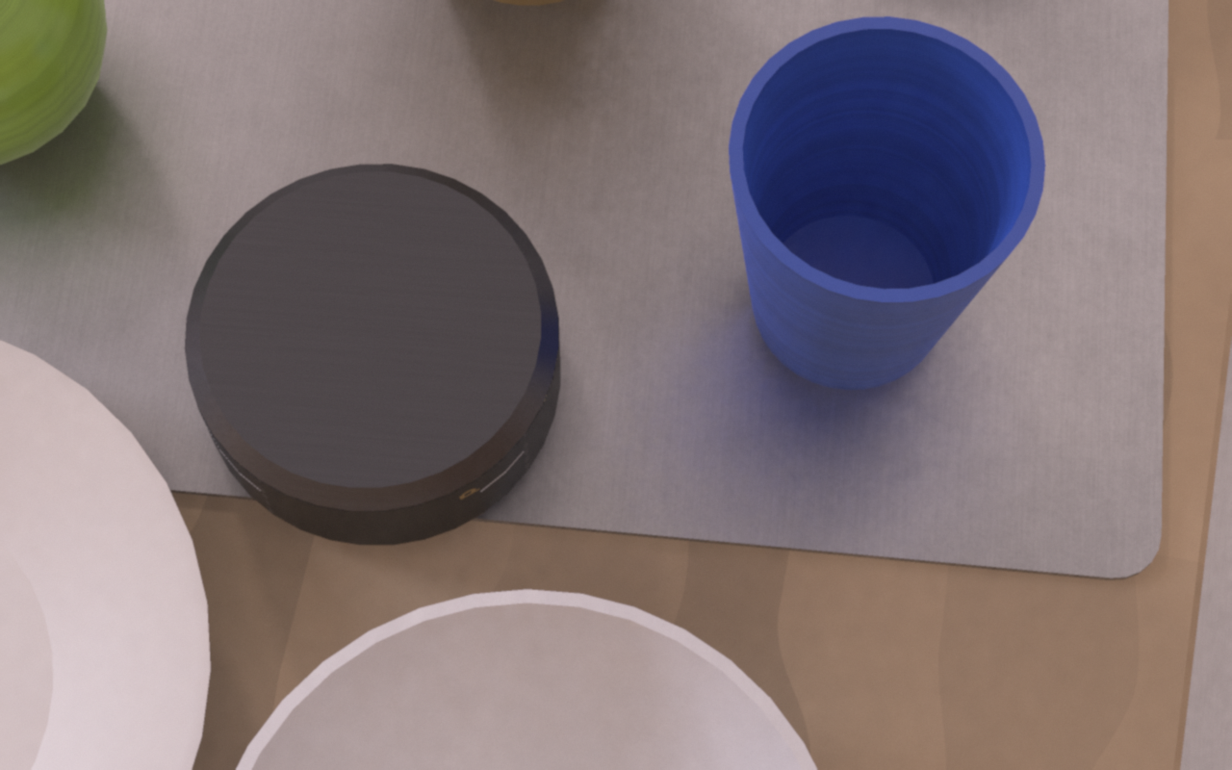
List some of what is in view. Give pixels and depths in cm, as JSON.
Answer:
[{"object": "can", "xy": [375, 353], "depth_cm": 52.6}]

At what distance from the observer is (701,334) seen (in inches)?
22.27

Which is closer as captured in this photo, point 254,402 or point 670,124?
point 254,402

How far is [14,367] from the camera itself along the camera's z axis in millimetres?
542

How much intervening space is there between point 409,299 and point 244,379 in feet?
0.14

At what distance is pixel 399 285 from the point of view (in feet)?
1.74

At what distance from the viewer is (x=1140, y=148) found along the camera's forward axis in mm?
584

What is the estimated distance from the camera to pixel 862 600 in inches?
21.47

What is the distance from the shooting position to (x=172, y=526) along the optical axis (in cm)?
52.8

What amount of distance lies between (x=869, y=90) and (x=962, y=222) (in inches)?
1.58

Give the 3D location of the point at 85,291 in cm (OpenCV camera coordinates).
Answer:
(-12.9, -2.3, 56.8)

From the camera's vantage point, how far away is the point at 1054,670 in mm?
540

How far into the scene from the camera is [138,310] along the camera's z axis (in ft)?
1.86

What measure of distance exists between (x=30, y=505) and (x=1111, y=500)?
9.93 inches

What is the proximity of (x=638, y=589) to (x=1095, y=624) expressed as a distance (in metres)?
0.11

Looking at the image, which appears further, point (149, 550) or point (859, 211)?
point (859, 211)

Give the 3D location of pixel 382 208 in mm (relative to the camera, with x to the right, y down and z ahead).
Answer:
(-54, -41, 538)
